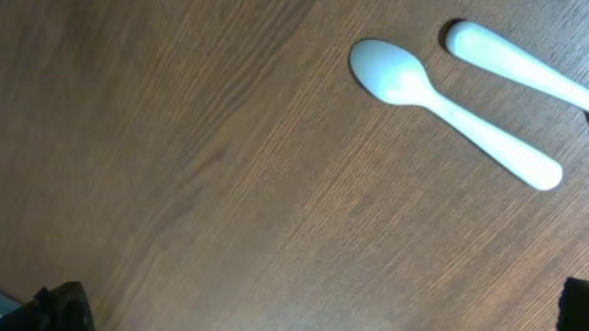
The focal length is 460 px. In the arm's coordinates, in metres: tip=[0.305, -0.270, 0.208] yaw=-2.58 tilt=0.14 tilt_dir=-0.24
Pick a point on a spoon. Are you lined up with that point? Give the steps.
Spoon: pixel (389, 70)
Spot straight below the gripper: (347, 85)
Gap right in the picture: about 0.024 m
Gap up in the picture: about 0.012 m
Picture right, in the arm's axes = (cos(yaw), sin(yaw)) = (cos(-2.58), sin(-2.58)) = (-0.846, -0.533)
Picture up, in the arm's axes = (-sin(yaw), cos(yaw)) = (0.533, -0.846)
Move = gap right * picture right + gap up * picture up = 0.024 * (-0.846, -0.533) + 0.012 * (0.533, -0.846) = (-0.014, -0.023) m
New position = tip + move = (0.305, -0.270) + (-0.014, -0.023) = (0.291, -0.293) m
Length of the move = sqrt((-0.014)^2 + (-0.023)^2) = 0.027 m
Lined up (within 0.02 m)? 0.027 >= 0.02, so no
